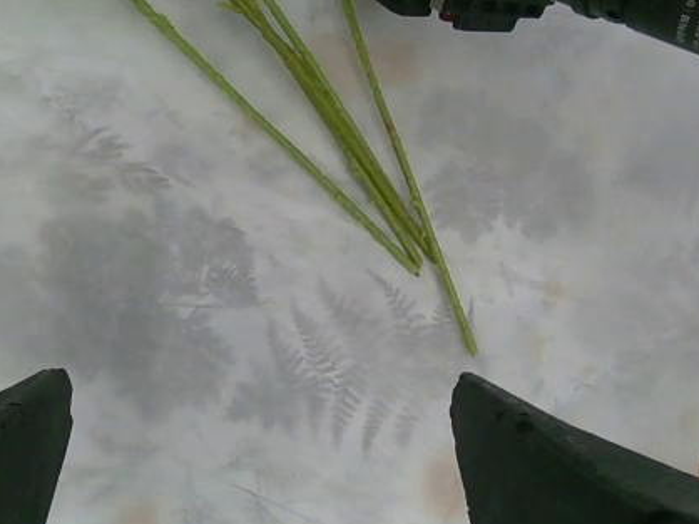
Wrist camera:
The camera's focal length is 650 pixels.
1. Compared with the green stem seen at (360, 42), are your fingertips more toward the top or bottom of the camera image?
Bottom.
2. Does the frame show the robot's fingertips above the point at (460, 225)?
No.
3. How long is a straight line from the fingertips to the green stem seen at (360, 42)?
About 10 in.
